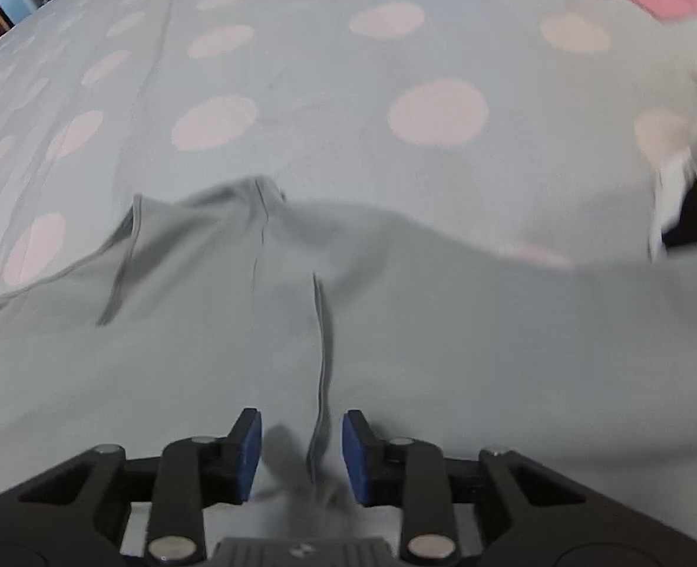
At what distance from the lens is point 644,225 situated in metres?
0.215

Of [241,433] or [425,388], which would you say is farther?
[425,388]

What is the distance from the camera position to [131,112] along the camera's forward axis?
373 mm

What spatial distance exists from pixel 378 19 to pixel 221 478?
0.416 meters

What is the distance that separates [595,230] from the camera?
0.721ft

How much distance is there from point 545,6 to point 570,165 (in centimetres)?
24.3

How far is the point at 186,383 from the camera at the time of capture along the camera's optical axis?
0.214 m

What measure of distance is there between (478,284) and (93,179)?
0.319m

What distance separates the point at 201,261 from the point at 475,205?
6.38 inches

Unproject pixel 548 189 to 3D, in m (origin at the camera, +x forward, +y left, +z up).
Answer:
(0.239, -0.119, 0.056)

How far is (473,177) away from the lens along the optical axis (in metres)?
0.253

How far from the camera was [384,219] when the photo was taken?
0.780 feet

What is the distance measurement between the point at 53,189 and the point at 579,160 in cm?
42.8

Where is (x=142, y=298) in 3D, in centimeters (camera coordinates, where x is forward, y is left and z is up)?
(24.6, 12.4, -0.8)

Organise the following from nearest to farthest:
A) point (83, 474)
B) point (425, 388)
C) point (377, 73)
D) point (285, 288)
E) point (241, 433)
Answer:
point (83, 474)
point (241, 433)
point (425, 388)
point (285, 288)
point (377, 73)

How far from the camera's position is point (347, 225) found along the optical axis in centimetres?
23.6

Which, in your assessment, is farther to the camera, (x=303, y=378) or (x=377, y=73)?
(x=377, y=73)

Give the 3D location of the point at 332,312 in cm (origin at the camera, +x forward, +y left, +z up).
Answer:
(22.0, 0.8, -1.4)

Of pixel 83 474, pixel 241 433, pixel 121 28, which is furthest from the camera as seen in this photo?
pixel 121 28

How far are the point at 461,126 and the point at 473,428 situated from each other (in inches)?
7.75

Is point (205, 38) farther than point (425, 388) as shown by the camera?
Yes

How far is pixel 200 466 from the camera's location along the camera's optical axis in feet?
0.278

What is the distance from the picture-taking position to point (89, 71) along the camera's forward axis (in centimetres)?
47.0
